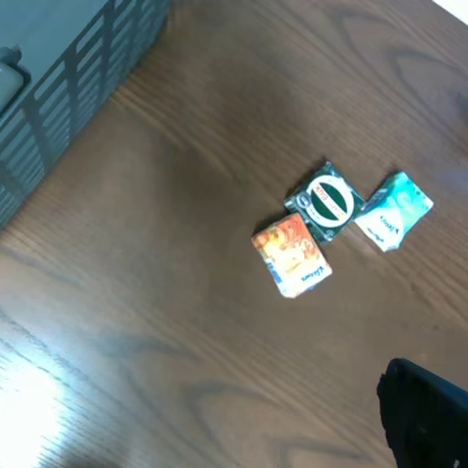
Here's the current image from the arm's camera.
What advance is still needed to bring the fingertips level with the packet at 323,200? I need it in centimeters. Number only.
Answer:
34.9
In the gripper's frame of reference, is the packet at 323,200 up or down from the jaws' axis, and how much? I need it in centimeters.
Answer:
down by 9.3
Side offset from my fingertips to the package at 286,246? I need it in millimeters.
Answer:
right by 116
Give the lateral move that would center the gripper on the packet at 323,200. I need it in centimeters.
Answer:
right by 16.0
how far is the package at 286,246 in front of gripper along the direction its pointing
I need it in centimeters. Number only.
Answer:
30.9
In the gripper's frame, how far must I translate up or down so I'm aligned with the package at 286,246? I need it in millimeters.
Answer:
down by 127
